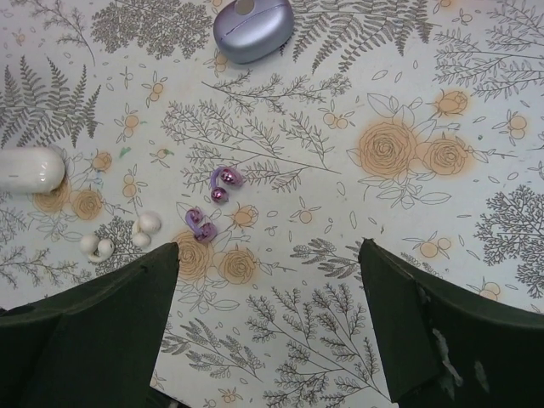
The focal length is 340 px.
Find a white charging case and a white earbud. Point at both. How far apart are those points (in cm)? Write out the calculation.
White charging case: at (29, 169), depth: about 27.7 cm
White earbud: at (146, 225), depth: about 26.4 cm
Offset in the image plane: about 11.4 cm
Depth offset = 27.7 - 26.4 = 1.3 cm
Straight-line distance = sqrt(offset in the image plane^2 + depth offset^2) = sqrt(11.4^2 + 1.3^2) = 11.5 cm
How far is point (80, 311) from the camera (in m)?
0.075
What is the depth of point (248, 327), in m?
0.252
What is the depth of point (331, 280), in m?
0.243
